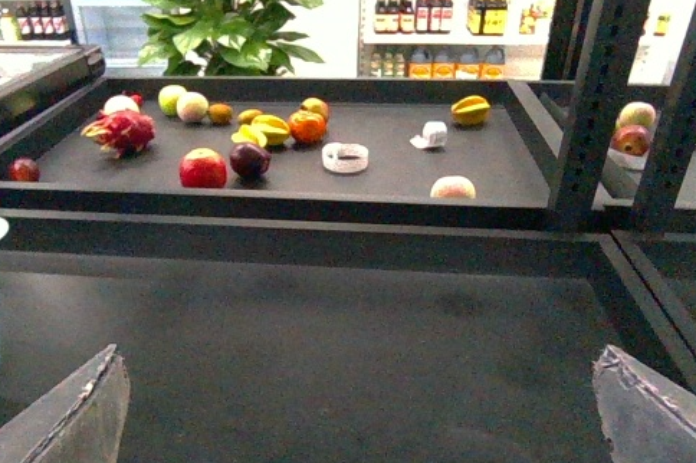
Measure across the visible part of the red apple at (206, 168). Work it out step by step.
Real size ≈ 8.8 cm
Opposite edges: (180, 168), (226, 168)
Size in pixels = 226 - 180 = 46 px
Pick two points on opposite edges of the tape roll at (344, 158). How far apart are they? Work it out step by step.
Real size ≈ 9.4 cm
Opposite edges: (322, 158), (367, 158)
Size in pixels = 367 - 322 = 45 px
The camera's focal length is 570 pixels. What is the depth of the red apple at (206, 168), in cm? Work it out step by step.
Distance from the camera = focal length * real size / size in pixels = 570 * 8.8 / 46 = 109.0 cm
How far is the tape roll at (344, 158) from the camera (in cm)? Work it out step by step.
Distance from the camera = focal length * real size / size in pixels = 570 * 9.4 / 45 = 119.1 cm
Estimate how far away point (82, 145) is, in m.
1.336
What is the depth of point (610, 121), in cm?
79.1
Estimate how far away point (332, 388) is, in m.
0.688
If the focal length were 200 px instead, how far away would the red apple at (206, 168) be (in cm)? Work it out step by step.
Distance from the camera = focal length * real size / size in pixels = 200 * 8.8 / 46 = 38.3 cm
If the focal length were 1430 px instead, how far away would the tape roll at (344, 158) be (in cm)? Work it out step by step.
Distance from the camera = focal length * real size / size in pixels = 1430 * 9.4 / 45 = 298.7 cm
